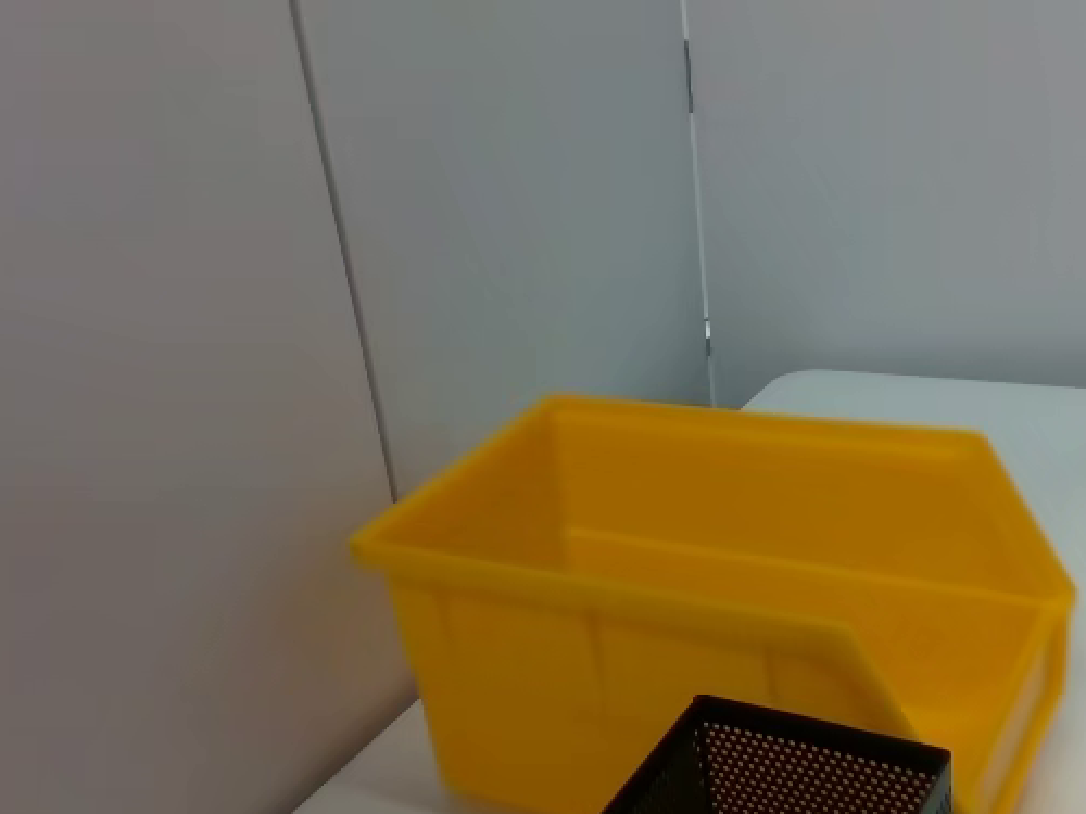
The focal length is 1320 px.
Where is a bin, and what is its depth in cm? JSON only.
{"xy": [626, 558], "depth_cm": 56.5}
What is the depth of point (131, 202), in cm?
42.8
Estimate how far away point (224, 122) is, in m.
0.461
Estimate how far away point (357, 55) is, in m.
0.522
